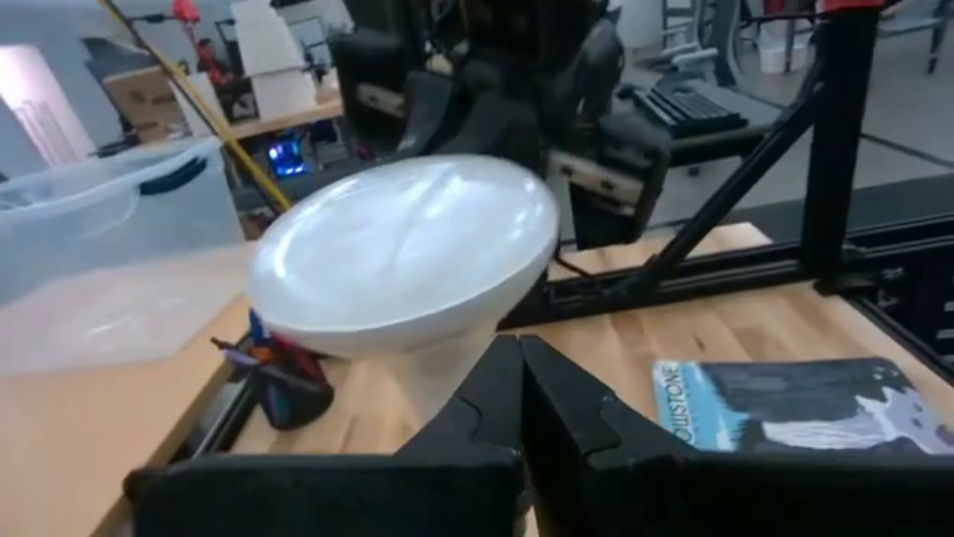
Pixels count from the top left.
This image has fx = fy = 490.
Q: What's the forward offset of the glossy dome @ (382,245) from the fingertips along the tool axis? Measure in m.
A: Roughly 0.049 metres
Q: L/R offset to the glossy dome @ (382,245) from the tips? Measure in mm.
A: 41 millimetres left
